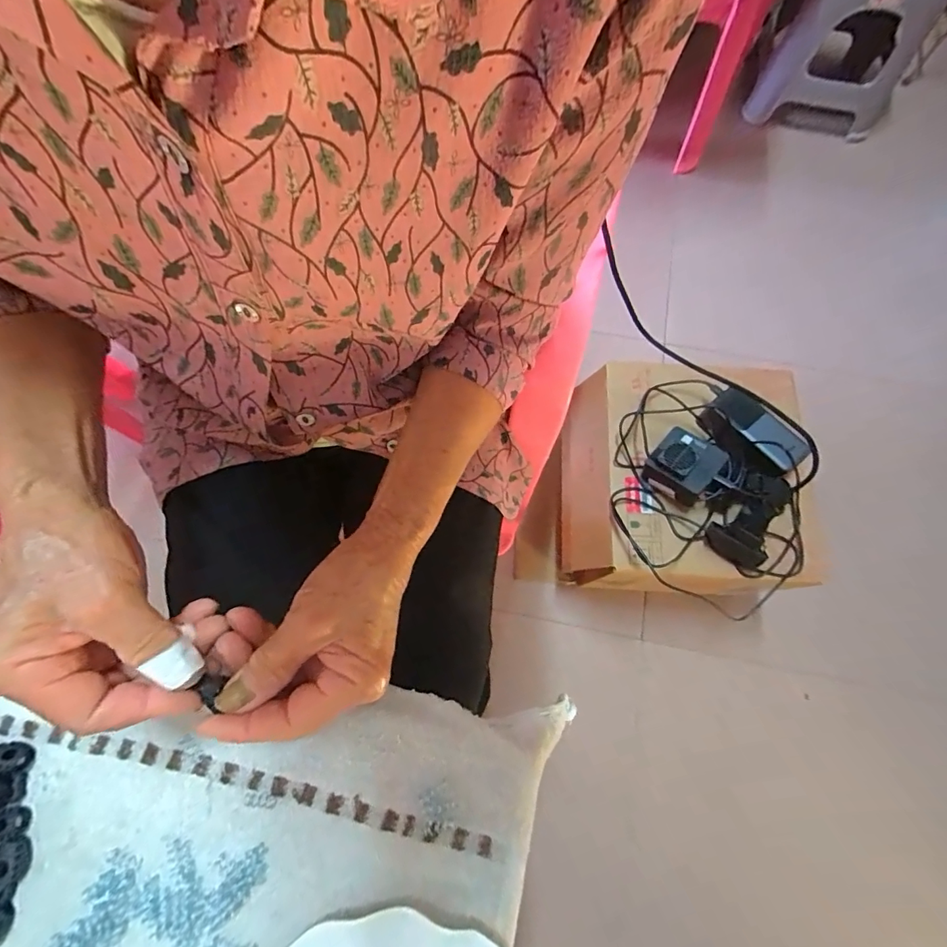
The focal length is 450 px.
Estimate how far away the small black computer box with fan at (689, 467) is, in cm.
60.3
